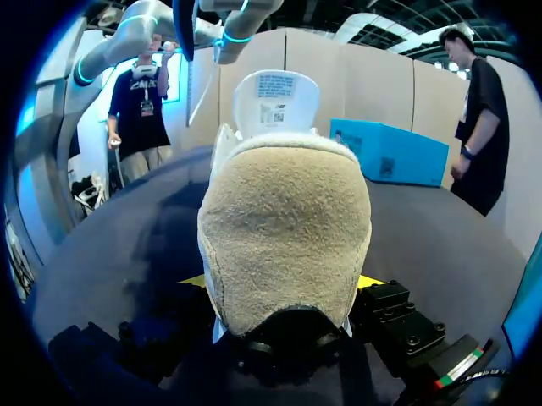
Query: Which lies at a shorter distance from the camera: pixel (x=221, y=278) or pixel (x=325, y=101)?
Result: pixel (x=221, y=278)
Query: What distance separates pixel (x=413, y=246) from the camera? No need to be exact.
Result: 18 centimetres
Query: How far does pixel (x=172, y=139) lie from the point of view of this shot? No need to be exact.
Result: 169 centimetres
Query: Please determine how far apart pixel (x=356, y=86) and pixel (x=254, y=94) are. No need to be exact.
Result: 191 centimetres
